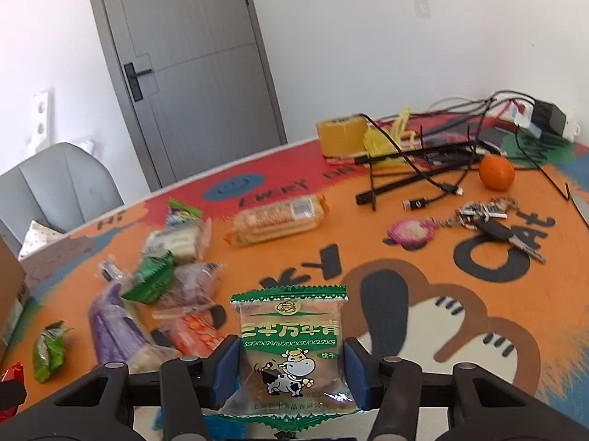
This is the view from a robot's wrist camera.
Operator: Tell me the distance between the cracker pack at (x=278, y=220) and the tape roll at (x=340, y=136). I need it in millimeters.
Robot: 233
Operator: how big is the cracker pack lengthwise
I need it in millimeters.
Robot: 97
